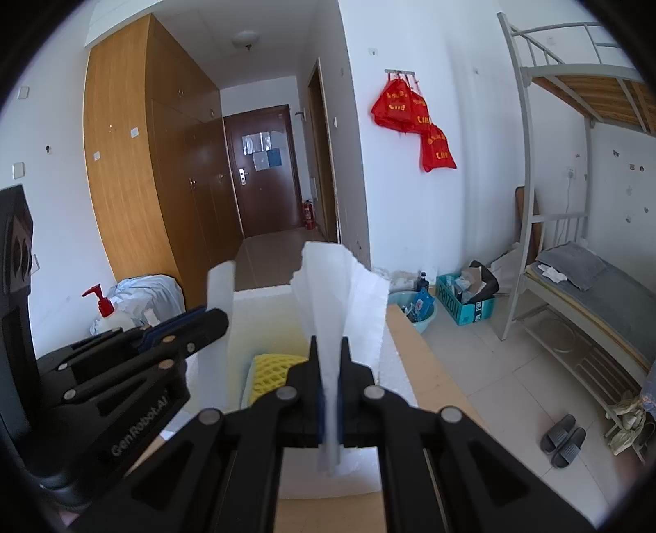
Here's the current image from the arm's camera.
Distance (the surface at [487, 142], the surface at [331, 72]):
4 ft
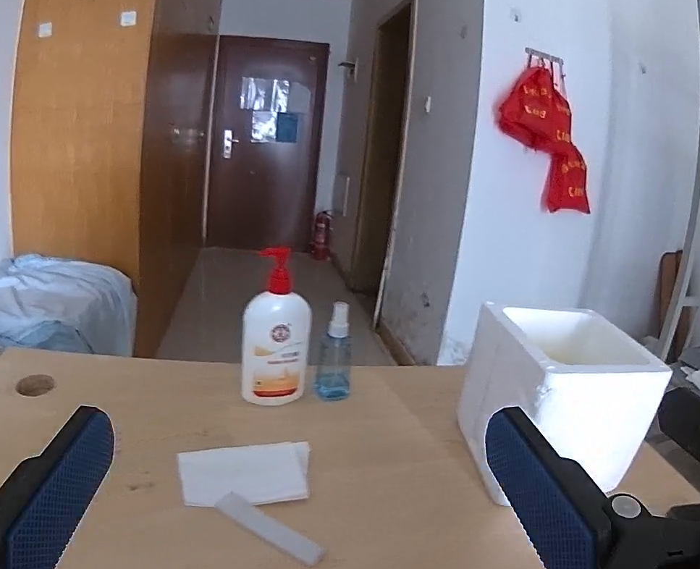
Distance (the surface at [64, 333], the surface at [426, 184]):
5 ft
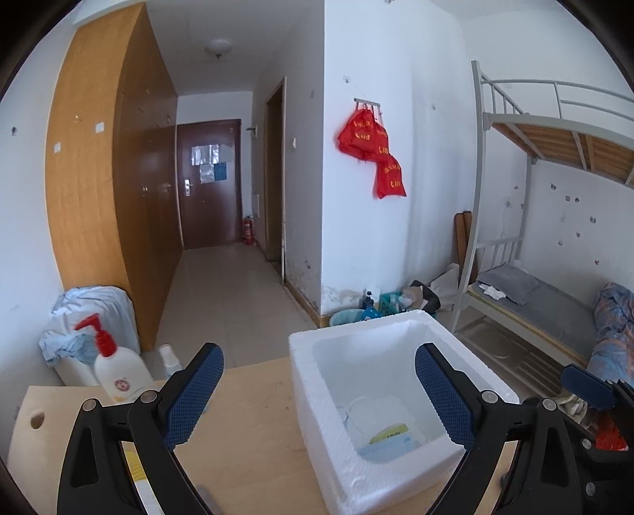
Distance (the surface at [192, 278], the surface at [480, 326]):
9 ft
